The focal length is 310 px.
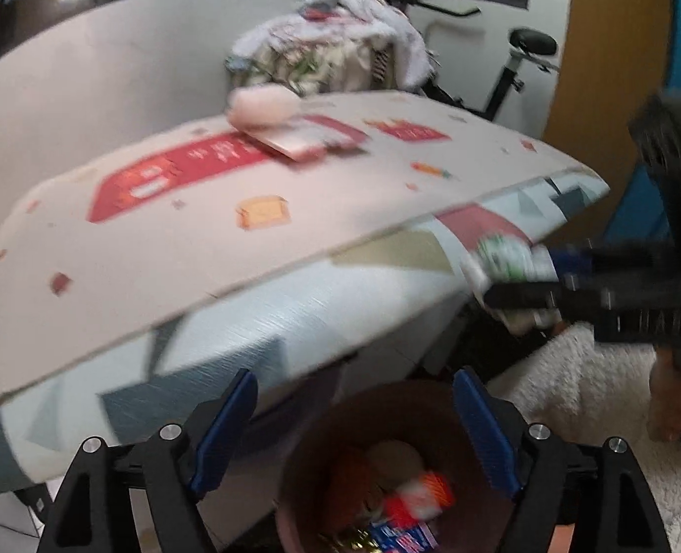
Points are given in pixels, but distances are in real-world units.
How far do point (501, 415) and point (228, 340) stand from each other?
5.51 inches

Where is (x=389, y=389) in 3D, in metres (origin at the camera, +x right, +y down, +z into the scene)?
(0.050, 0.118, 0.300)

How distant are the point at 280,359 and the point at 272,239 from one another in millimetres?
96

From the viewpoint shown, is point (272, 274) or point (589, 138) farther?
point (589, 138)

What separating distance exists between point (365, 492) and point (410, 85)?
1.100 metres

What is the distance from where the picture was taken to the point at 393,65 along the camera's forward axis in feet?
2.757

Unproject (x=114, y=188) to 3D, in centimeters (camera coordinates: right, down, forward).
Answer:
(-29.7, -11.8, 30.7)

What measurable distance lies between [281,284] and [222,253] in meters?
0.055

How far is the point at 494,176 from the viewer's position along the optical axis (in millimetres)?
314

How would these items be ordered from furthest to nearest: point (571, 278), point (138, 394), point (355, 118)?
point (355, 118) → point (138, 394) → point (571, 278)

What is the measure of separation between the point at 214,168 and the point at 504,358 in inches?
30.93

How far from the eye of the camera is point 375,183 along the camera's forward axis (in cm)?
28.2

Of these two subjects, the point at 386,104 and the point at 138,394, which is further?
the point at 386,104

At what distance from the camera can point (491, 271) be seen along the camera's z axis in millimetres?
158

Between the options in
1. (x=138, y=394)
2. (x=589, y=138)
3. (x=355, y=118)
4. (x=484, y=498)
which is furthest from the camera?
(x=589, y=138)

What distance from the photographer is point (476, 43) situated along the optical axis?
1047mm

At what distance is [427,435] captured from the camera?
0.360 metres

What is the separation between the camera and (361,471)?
13.01 inches

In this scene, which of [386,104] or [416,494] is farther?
[386,104]

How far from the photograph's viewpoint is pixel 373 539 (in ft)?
1.041

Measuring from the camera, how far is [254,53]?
92.3cm

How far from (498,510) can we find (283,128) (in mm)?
585

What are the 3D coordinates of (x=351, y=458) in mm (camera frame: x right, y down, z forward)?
(13, 238, 347)
